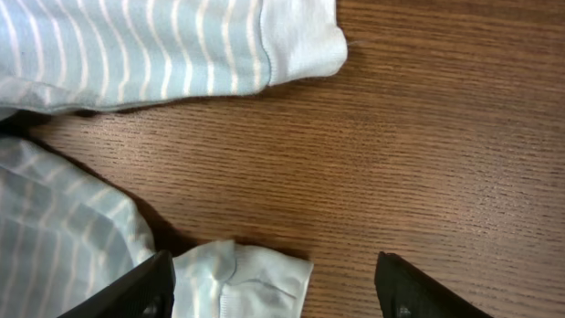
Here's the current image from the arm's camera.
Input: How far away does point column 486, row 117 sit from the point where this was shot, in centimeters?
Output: 12.7 centimeters.
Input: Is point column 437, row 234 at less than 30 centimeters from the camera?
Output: Yes.
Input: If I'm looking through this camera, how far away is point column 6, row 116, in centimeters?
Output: 13.1 centimeters.
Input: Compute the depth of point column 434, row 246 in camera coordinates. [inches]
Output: 5.1 inches.
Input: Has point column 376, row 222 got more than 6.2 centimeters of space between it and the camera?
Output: Yes.
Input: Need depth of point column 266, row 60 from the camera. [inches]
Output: 4.9 inches.
